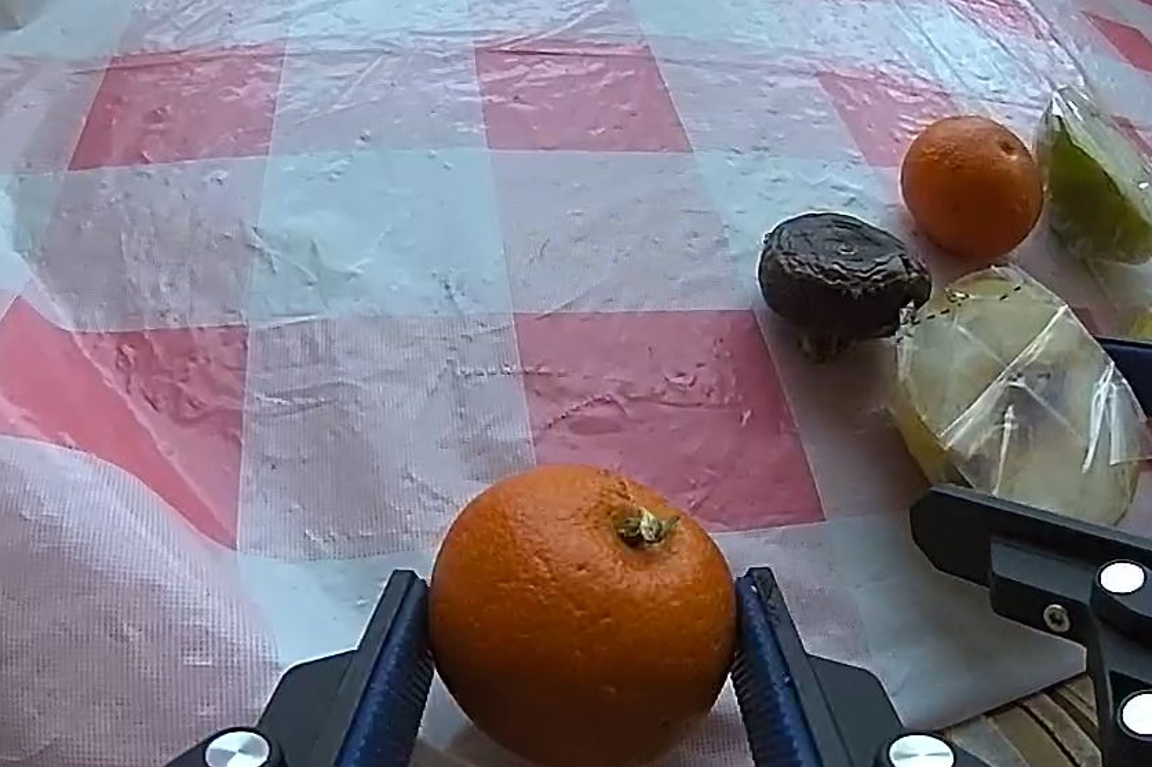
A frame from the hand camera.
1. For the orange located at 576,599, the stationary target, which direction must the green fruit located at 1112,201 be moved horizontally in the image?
left
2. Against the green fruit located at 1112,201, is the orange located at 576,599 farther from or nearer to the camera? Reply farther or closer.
closer
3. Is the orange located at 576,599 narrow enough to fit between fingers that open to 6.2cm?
yes
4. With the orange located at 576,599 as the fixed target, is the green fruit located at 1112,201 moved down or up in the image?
down
